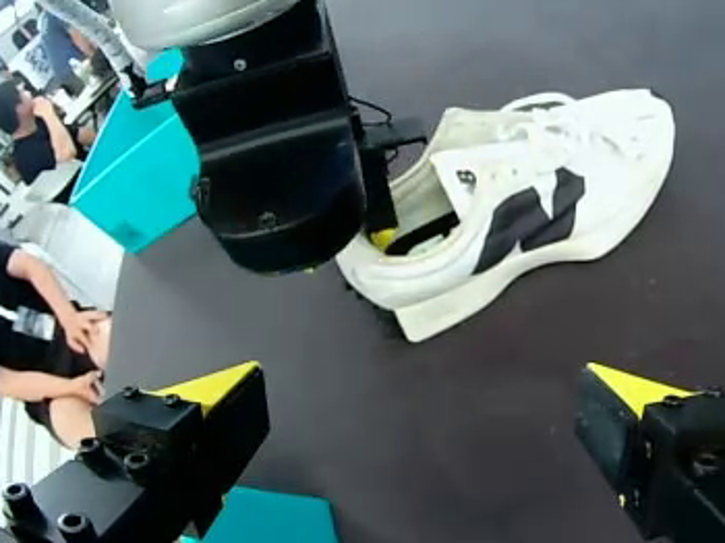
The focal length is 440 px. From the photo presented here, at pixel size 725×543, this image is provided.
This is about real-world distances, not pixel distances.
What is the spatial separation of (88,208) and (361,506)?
1.740ft

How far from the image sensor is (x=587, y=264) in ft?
0.989

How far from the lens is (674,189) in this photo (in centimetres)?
28.5

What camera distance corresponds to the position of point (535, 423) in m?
0.269

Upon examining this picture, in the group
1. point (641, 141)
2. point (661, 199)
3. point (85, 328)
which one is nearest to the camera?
point (641, 141)

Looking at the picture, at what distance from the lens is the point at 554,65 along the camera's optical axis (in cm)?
41.4

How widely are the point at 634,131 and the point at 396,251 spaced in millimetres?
204

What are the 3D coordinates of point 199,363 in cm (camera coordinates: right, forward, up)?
(-17.8, 44.9, -10.4)

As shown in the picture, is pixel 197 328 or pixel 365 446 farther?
pixel 197 328

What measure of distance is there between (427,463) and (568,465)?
0.098 m

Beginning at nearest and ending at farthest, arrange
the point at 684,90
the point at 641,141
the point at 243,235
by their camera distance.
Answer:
the point at 243,235 < the point at 641,141 < the point at 684,90

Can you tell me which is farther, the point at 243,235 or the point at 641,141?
the point at 641,141

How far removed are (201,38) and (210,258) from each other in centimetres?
43.8

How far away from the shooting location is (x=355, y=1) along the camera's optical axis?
749mm

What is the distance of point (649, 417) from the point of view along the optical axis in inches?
2.69

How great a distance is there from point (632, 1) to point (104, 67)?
2.644 meters

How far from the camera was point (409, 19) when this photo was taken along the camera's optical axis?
2.000 ft

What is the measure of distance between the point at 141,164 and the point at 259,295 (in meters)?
0.246

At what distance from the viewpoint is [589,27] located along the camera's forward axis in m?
0.416

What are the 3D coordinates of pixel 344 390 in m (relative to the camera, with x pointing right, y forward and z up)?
(-0.016, 0.354, -0.099)

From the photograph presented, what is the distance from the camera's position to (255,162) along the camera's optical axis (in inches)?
6.71

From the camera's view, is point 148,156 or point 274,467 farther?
point 148,156

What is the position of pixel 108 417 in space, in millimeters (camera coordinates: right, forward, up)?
(-51, 74, -31)
